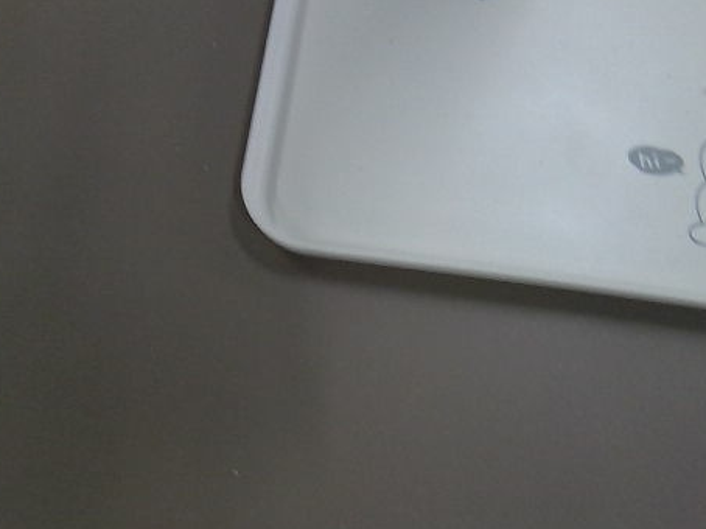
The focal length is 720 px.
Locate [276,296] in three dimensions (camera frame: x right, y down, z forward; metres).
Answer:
(-0.035, 0.015, 0.332)

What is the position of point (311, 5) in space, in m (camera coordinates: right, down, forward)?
(-0.023, -0.141, 0.397)

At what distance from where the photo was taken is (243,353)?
1.051ft

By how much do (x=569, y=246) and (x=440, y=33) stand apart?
0.454 ft

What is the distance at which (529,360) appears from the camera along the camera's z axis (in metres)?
0.33

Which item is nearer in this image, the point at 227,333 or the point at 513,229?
the point at 227,333

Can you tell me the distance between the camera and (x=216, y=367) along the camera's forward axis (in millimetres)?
317

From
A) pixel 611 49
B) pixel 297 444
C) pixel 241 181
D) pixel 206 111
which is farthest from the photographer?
pixel 611 49

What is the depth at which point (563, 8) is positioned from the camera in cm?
40.7

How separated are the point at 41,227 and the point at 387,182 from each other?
166 mm

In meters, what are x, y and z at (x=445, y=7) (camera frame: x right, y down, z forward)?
(0.051, -0.142, 0.403)

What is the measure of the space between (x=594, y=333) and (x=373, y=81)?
169 millimetres

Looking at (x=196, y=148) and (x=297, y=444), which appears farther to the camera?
(x=196, y=148)

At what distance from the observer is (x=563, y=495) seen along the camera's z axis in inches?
11.92

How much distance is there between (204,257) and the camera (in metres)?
0.34

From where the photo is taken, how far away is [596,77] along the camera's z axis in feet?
1.28

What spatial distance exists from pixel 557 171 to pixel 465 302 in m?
0.09

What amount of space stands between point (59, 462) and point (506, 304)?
20.6 centimetres

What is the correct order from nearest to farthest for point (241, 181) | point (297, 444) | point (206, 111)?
point (297, 444) → point (241, 181) → point (206, 111)

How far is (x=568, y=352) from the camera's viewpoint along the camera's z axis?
0.33m

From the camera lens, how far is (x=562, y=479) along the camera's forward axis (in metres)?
0.30

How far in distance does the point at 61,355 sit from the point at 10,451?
4.4 cm

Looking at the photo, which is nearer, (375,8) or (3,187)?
(3,187)
